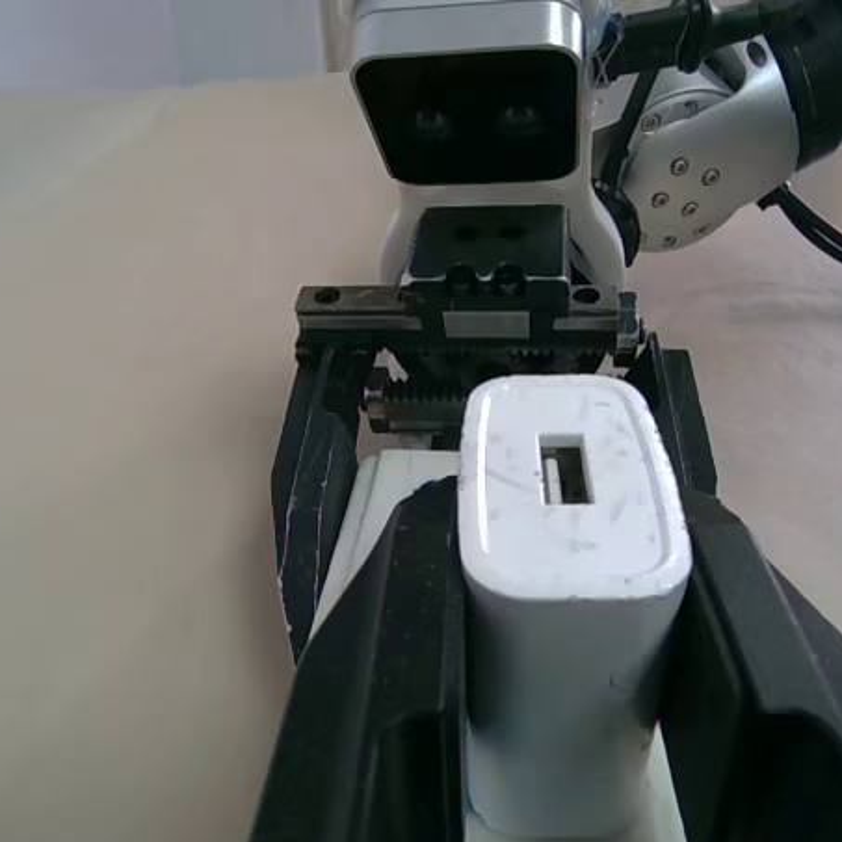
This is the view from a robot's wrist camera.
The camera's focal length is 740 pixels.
The estimated depth of the white charger @ (571, 612) from the camera is 66 mm.
The physical width of the white charger @ (571, 612) comes out to 20 mm.
A ruler laid along the white charger @ (571, 612) would read about 55 mm.
